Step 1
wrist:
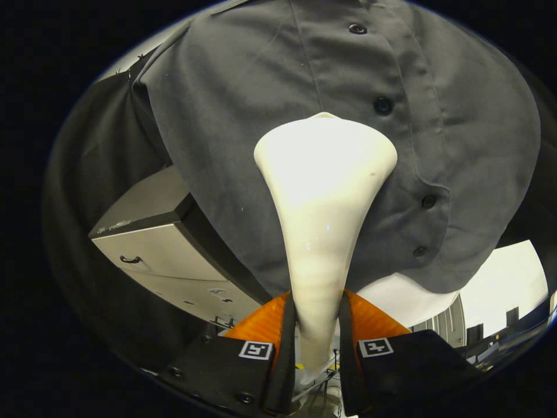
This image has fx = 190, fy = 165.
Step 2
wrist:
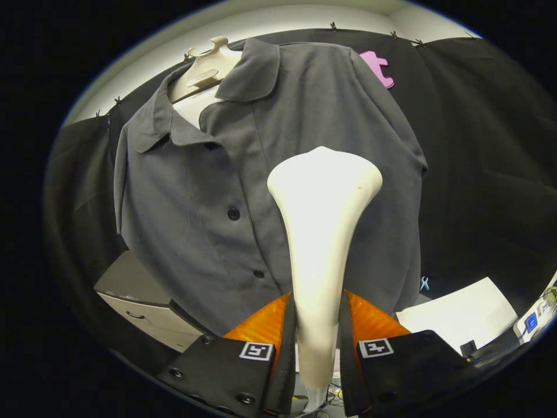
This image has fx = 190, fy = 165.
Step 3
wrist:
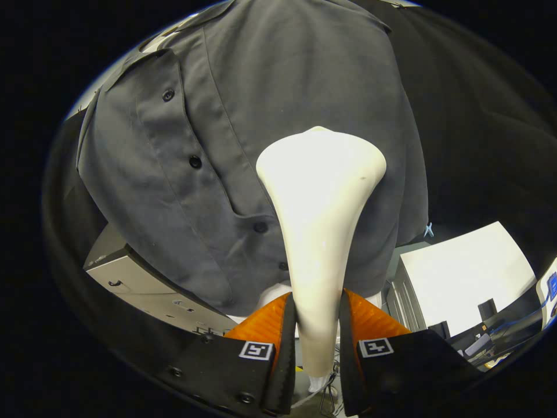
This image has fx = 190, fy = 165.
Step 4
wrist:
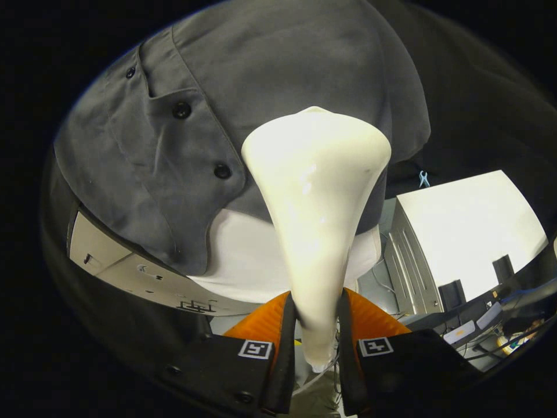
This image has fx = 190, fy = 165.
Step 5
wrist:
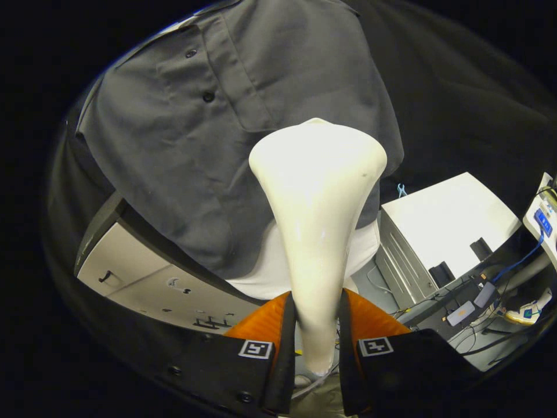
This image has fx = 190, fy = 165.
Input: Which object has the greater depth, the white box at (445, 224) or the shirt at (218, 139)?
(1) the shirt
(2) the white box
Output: 2
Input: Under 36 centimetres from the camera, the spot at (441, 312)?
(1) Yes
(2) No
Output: 2
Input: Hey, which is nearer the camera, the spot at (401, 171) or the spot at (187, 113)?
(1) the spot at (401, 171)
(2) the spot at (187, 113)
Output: 2
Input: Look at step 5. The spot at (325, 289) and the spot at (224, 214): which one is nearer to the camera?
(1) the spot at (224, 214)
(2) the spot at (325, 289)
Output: 2
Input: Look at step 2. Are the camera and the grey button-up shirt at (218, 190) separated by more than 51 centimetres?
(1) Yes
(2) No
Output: 2
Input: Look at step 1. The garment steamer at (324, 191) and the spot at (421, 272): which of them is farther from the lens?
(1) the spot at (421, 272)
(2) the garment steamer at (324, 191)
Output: 1
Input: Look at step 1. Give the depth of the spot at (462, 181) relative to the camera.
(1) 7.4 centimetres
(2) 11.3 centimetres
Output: 2
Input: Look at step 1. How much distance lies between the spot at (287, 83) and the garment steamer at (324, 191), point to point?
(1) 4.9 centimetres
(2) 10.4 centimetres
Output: 2
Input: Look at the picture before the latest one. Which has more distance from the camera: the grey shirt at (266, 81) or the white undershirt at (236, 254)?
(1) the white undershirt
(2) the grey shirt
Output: 1
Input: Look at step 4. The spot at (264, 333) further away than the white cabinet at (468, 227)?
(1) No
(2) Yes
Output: 1
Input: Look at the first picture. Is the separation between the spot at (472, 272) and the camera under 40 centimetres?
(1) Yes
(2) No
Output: 1
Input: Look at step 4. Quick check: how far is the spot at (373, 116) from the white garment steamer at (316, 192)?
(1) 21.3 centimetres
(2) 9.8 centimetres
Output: 2
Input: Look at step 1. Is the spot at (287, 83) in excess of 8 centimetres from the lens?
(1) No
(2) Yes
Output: 2
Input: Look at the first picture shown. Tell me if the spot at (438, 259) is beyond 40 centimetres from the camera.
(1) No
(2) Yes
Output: 1
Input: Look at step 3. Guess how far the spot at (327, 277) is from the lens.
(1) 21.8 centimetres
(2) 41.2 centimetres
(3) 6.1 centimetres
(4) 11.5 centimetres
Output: 4
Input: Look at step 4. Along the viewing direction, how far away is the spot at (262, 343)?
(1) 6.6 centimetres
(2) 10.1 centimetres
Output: 1
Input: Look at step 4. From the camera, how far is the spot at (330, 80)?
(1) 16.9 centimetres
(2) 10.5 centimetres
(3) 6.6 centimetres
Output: 2
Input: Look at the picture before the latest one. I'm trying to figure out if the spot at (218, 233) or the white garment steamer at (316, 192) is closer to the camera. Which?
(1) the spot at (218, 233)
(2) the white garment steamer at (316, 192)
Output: 2
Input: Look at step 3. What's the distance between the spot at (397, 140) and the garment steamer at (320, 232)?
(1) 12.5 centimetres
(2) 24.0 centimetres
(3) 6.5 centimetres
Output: 1
